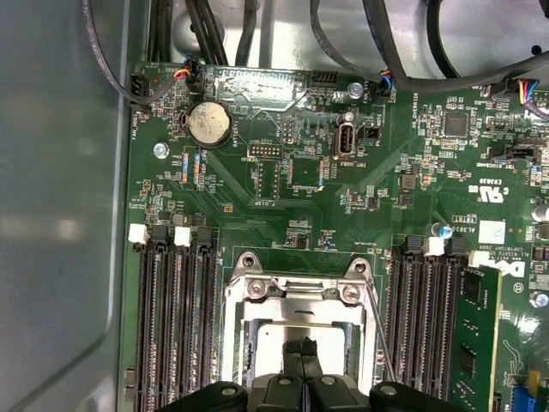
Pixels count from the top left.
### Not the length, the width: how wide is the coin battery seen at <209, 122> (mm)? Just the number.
22

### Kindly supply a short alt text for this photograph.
A black gripper is positioned over the processor socket of a green computer motherboard.

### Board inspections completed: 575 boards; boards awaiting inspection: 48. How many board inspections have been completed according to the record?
According to the record, 575 boards have been inspected.

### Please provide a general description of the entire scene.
A green circuit board lies in a grey metal enclosure, with a silver processor socket near the bottom centre and dark memory slots on either side of it. A round coin battery sits towards the upper left, and dark cables run along the top. A black gripper extends into view from the bottom edge.

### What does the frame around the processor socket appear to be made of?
Silver-coloured metal

